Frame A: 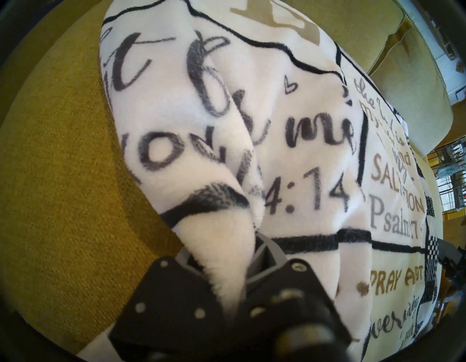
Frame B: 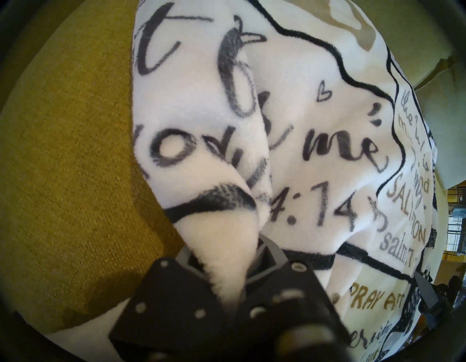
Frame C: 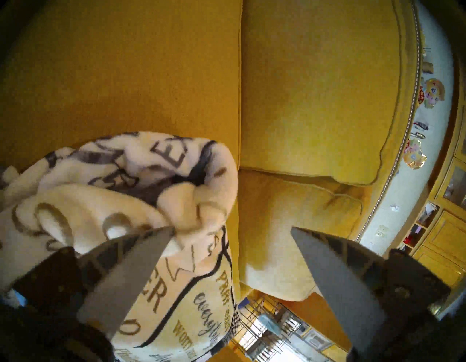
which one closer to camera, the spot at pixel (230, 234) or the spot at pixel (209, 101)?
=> The spot at pixel (209, 101).
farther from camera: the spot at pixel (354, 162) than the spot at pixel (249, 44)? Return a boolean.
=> True
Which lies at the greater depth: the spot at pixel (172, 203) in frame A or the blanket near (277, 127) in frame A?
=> The blanket near (277, 127) in frame A.
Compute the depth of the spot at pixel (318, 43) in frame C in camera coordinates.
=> Approximately 23.8 centimetres.
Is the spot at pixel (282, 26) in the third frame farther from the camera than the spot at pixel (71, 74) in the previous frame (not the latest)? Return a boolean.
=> True
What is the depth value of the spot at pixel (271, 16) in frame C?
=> Approximately 23.5 centimetres.
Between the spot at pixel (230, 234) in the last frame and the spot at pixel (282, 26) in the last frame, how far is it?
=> Approximately 45.7 centimetres.
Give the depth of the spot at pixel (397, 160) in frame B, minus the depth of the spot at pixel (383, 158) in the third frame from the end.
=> -3.3 centimetres.
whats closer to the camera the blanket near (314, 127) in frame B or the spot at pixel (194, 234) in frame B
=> The spot at pixel (194, 234) in frame B.
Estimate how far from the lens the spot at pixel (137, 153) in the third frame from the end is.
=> Approximately 8.0 centimetres.
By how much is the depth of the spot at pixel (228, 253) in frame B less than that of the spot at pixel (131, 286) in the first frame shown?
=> 2.1 centimetres.
